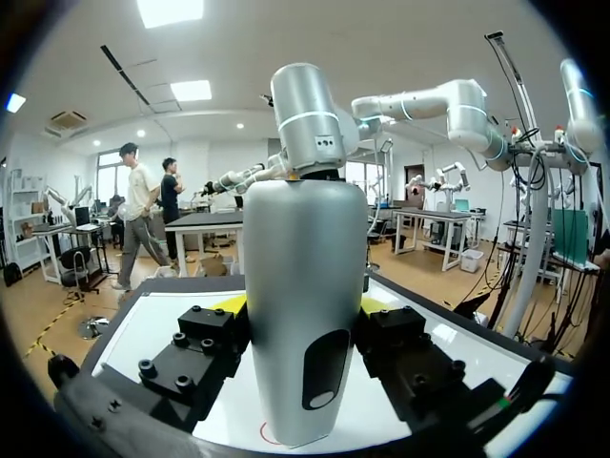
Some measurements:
closest between the probe at x=305, y=239 and the surface at x=183, y=244	the probe at x=305, y=239
the surface at x=203, y=268 camera depth	1.97 m
depth reading for the surface at x=377, y=271	2.51 m
estimated depth of the surface at x=248, y=66	1.92 m
the surface at x=213, y=111 z-depth	3.00 m
the surface at x=456, y=252 depth estimate	2.45 m
